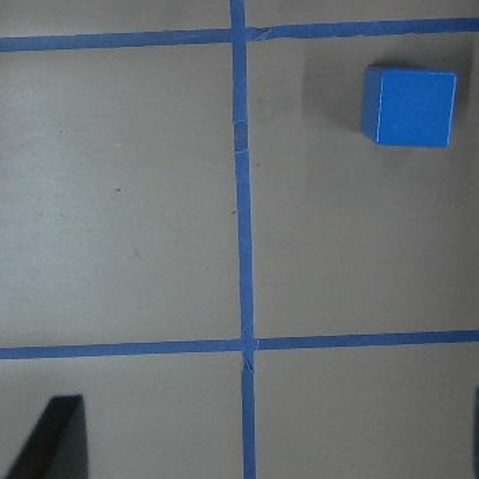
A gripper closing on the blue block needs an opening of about 6 centimetres.
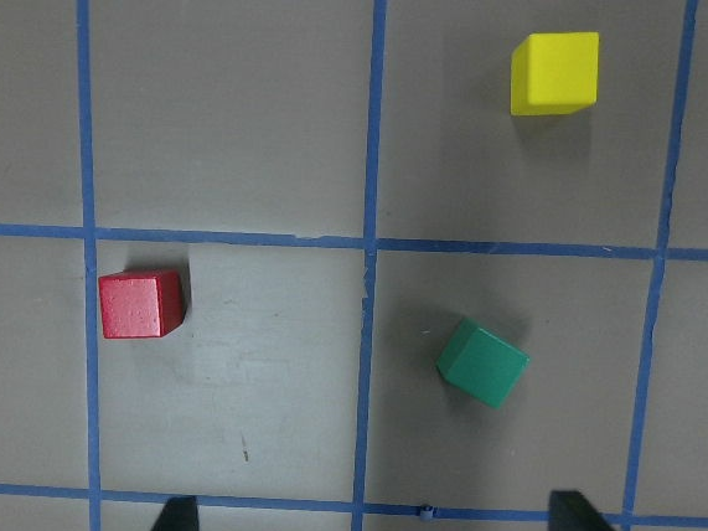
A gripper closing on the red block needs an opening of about 7 centimetres.
